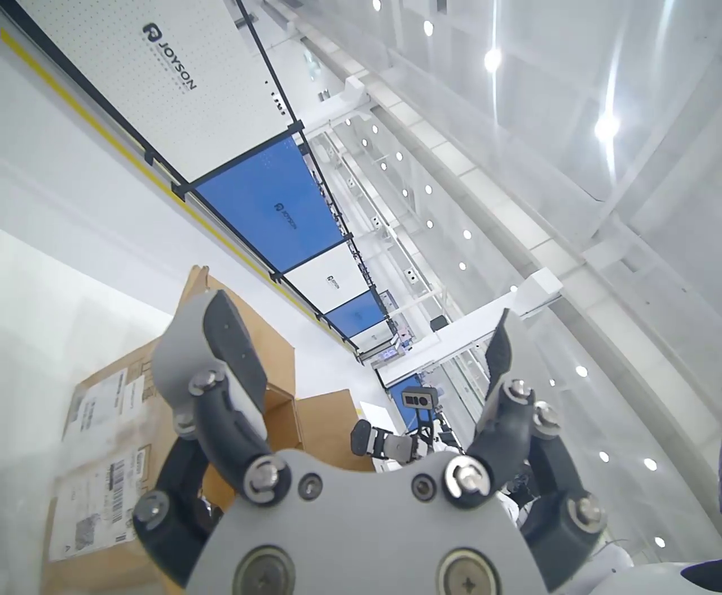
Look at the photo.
Checking point 186,230 against point 293,310, the one with less depth is point 186,230.
The range from the camera to point 483,123 is 536 centimetres.
The depth of point 412,258 exceeds that of point 143,562 by 765 centimetres.
distance from point 293,310 to point 475,107 is roughly 540 centimetres
From the lens, point 475,107 is about 531 centimetres away.
distance from point 350,275 to point 143,562 is roughly 380 centimetres
From where the picture was taken, point 350,275 is about 394 centimetres away.
